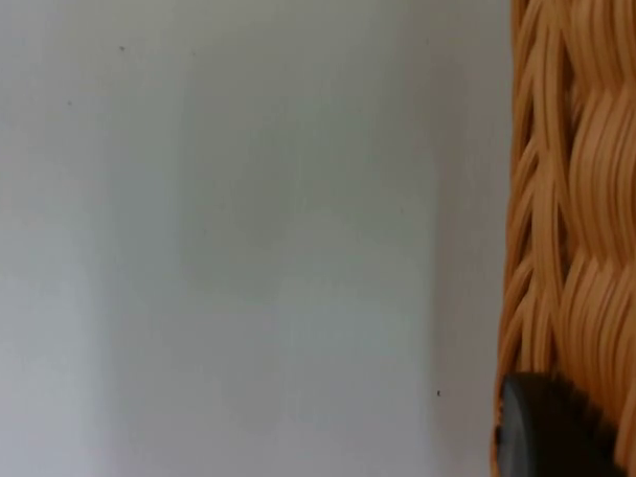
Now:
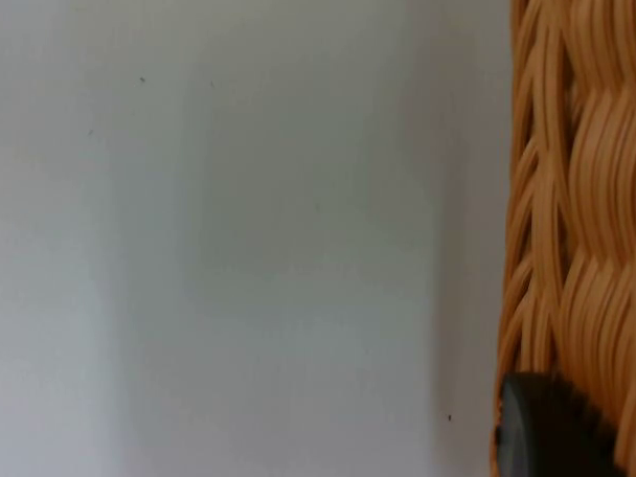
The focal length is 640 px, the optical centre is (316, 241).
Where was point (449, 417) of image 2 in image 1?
[440, 392]
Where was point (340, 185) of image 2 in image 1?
[327, 158]
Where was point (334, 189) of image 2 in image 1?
[321, 162]
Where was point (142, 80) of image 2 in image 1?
[121, 48]
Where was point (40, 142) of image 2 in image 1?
[16, 114]
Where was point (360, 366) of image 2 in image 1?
[349, 342]
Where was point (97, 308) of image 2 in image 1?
[80, 284]
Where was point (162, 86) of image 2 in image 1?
[142, 55]
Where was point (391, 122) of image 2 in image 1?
[379, 93]
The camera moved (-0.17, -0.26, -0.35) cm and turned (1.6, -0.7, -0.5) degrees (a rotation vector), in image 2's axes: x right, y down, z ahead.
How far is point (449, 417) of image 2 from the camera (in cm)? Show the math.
Same point in image 1: (440, 392)
Lens distortion: small
Without the rotation = (440, 392) rotated by (-1.6, 0.7, 0.5) degrees = (448, 413)
Shift in y = 413 − 417 = -4 px, too small to triangulate
Depth by eye ≈ 25.0 cm
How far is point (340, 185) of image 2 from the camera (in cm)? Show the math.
Same point in image 1: (327, 158)
Lens distortion: small
Without the rotation = (327, 158) rotated by (-1.6, 0.7, 0.5) degrees = (335, 176)
Shift in y = 176 − 185 = -9 px, too small to triangulate
Depth by eye ≈ 21.2 cm
